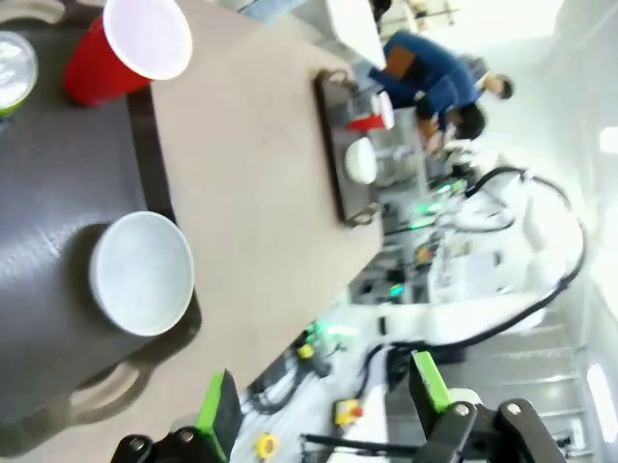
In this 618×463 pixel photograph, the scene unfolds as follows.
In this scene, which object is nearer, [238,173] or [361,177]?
[238,173]

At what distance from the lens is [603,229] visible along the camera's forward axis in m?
2.779

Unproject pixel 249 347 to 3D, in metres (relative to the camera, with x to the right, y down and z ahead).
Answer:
(-0.088, 0.165, 0.498)

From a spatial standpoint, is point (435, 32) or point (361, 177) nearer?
point (361, 177)

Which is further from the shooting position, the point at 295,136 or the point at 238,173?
the point at 295,136

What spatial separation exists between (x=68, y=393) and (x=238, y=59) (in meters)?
0.529

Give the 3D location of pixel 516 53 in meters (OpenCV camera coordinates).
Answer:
(2.414, -2.135, 3.176)

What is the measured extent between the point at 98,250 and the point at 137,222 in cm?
4.7

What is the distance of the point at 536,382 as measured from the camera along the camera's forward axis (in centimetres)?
274.7

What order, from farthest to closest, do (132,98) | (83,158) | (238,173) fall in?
1. (238,173)
2. (132,98)
3. (83,158)

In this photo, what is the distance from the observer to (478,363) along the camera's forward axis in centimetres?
321.8

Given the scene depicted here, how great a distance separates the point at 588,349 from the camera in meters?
2.764

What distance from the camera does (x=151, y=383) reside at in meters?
0.335

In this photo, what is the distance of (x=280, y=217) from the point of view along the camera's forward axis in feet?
1.994

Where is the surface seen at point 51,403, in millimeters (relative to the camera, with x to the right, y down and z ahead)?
(-227, 148, 224)

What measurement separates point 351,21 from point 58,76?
1279mm

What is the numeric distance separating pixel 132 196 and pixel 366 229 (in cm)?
78.0

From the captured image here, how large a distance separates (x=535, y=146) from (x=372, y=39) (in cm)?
298.9

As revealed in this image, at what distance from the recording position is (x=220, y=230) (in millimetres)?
466

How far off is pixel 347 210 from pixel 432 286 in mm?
1799

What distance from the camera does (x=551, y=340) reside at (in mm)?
3118

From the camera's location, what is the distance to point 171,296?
0.329m

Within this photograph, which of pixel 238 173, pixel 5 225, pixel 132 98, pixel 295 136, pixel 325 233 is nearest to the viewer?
pixel 5 225
